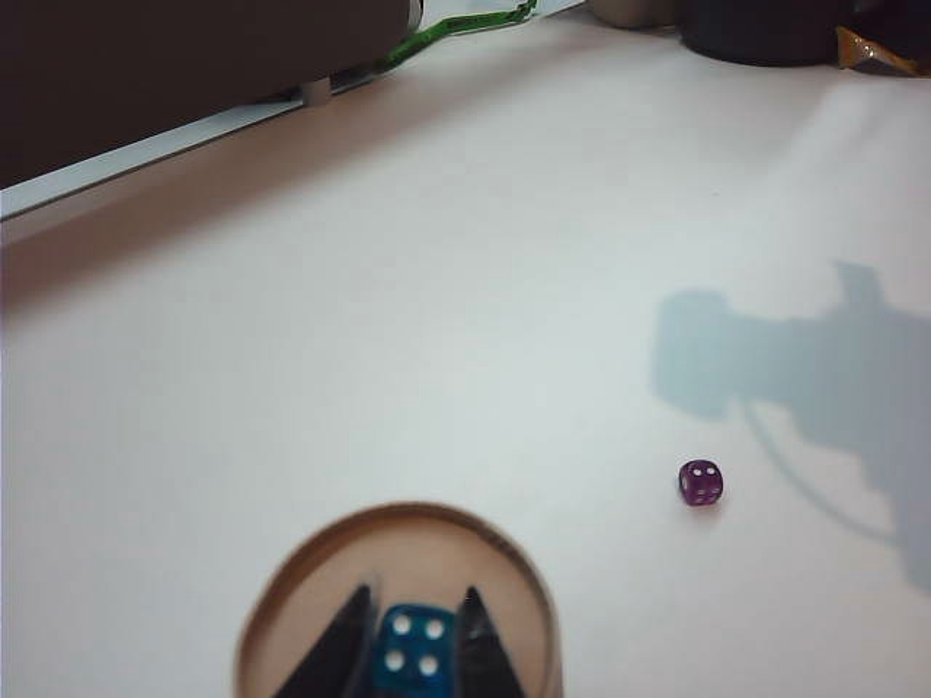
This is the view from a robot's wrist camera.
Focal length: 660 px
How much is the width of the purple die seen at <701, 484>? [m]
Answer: 0.015
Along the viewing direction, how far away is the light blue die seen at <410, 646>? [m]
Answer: 0.096
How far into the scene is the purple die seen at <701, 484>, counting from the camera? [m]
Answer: 0.232
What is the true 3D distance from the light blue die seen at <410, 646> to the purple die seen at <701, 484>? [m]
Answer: 0.162
